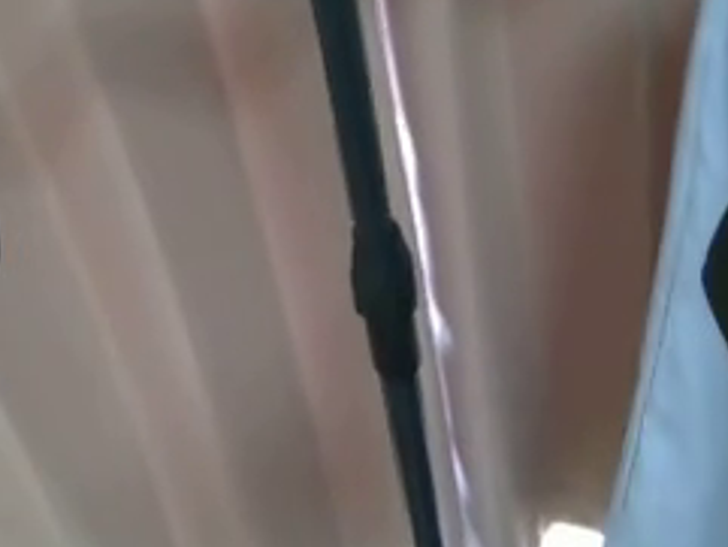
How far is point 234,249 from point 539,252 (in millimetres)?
272

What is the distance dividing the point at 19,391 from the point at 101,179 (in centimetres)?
21.6

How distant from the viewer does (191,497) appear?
100.9 cm

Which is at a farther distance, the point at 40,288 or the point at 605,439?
the point at 605,439

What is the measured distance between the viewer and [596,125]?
2.740 ft

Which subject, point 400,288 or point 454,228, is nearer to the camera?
point 400,288

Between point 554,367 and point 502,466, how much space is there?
0.129 m

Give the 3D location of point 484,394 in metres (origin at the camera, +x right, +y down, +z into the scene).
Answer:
(0.113, 0.116, 0.974)

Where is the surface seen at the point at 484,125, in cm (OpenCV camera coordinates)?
(9.3, -11.8, 80.2)

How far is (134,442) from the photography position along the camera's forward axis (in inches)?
37.27

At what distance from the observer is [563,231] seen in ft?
2.934

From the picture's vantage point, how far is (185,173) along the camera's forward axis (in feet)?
2.581

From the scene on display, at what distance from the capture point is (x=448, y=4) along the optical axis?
726 millimetres

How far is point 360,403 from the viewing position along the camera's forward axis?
0.995 meters

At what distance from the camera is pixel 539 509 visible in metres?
1.131

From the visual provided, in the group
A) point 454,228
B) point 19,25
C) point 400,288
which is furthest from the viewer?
point 454,228

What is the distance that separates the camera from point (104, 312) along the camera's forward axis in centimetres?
84.4

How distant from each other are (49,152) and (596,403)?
2.002 ft

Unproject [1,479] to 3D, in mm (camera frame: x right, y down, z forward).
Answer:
(-339, 191, 895)

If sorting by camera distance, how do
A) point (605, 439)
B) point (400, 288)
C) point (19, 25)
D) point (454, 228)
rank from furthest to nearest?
point (605, 439) > point (454, 228) > point (19, 25) > point (400, 288)

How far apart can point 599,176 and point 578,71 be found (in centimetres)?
10.6

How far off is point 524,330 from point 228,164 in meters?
0.329
